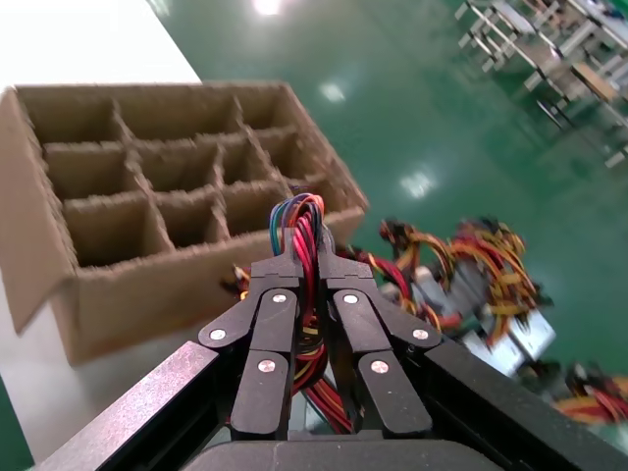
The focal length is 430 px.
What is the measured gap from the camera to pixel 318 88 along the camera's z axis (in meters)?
2.646

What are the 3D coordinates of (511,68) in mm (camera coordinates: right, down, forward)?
(1926, -1642, 4361)

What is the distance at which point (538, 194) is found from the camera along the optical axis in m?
3.271

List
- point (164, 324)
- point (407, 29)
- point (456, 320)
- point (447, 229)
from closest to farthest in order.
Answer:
point (456, 320) → point (164, 324) → point (447, 229) → point (407, 29)

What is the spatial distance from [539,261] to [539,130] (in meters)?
1.613

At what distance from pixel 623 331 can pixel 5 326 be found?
334.5 cm

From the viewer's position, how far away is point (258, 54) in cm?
253.8

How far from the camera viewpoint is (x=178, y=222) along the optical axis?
0.527 m

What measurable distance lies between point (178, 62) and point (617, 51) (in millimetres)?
4502

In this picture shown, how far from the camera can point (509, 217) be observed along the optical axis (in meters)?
2.925

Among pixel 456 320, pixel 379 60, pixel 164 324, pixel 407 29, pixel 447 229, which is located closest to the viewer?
pixel 456 320

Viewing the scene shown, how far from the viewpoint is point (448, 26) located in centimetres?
416.6

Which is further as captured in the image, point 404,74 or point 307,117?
point 404,74

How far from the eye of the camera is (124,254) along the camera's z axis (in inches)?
20.87

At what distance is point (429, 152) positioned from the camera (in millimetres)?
2869

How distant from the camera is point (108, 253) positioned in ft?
1.687

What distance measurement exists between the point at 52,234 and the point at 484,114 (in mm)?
3668

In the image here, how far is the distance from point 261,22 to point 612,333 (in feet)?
9.672

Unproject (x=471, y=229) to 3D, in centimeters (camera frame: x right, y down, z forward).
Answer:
(21.3, -0.9, 60.2)

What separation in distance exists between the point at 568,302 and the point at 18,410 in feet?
9.641

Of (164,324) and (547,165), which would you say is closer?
(164,324)

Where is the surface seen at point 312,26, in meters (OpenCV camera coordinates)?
(-0.016, -1.456, 2.997)

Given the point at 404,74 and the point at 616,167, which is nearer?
the point at 404,74
